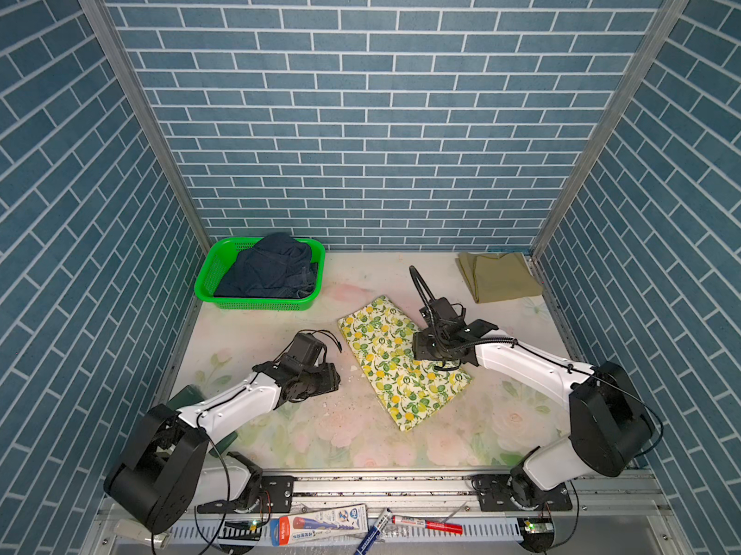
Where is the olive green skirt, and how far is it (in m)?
(504, 276), 1.154 m
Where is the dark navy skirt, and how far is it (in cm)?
(279, 266), 110.9 cm
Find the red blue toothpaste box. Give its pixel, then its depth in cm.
(346, 520), 70.8 cm
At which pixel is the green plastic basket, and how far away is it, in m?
(218, 253), 1.130 m
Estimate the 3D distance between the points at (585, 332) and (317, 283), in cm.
81.6
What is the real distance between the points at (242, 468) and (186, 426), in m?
0.23
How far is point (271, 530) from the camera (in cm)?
71.1
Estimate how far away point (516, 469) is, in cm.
67.0
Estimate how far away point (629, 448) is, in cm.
44.8
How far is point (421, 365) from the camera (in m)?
0.95
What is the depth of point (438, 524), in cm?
70.6
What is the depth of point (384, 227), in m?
1.20
